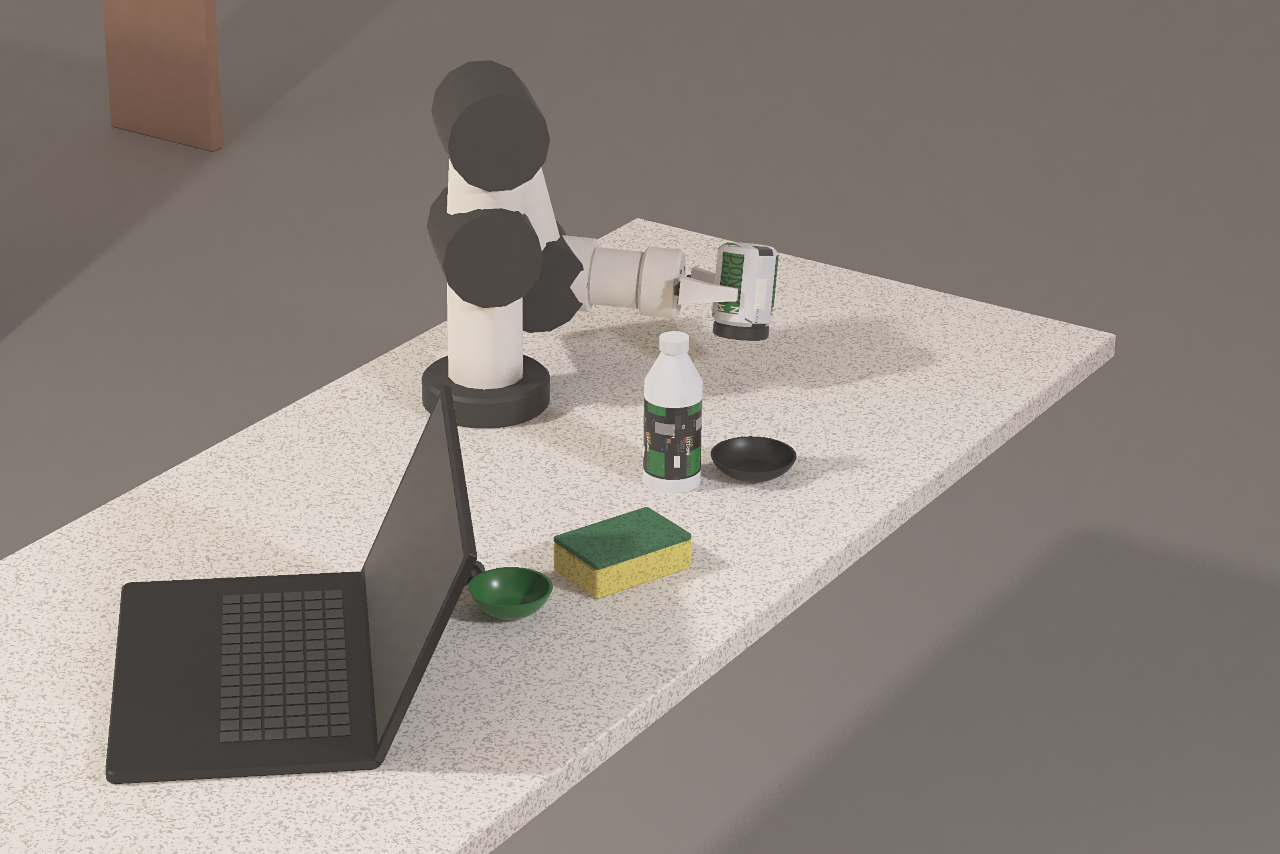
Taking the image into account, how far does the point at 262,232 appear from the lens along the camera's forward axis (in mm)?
5414

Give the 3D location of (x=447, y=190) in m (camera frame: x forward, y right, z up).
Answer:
(2.998, -0.206, 0.254)

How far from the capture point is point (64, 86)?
244.38 inches

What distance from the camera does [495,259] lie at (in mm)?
2928

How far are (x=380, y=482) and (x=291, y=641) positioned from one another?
358mm

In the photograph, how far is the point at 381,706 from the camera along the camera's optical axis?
2412 mm

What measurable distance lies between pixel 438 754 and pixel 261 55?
424.0 cm

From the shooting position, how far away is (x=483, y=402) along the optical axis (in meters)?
2.984

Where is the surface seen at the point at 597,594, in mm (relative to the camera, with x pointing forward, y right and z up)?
(2654, -40, -159)

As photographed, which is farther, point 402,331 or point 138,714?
point 402,331

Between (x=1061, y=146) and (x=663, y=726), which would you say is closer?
(x=663, y=726)

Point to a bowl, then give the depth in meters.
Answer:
(753, 458), 2.931 meters

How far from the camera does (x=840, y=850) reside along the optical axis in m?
3.507

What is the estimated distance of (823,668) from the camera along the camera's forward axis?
3.918 m

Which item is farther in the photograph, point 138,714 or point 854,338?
point 854,338

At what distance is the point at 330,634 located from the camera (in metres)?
2.564

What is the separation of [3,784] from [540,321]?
92.9cm

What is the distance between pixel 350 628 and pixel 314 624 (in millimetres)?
34
